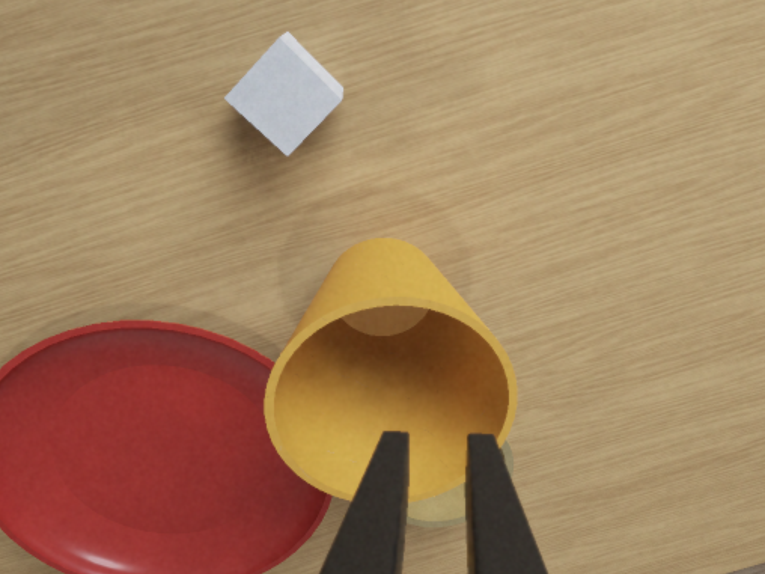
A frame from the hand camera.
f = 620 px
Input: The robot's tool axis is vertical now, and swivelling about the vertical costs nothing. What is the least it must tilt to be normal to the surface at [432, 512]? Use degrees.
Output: 88°.
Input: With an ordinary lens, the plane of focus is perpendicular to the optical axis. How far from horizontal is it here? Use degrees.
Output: 26°.
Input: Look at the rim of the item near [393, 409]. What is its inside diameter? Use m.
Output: 0.08m.
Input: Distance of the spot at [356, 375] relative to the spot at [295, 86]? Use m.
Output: 0.12m.
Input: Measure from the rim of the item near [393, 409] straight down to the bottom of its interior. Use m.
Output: 0.09m.
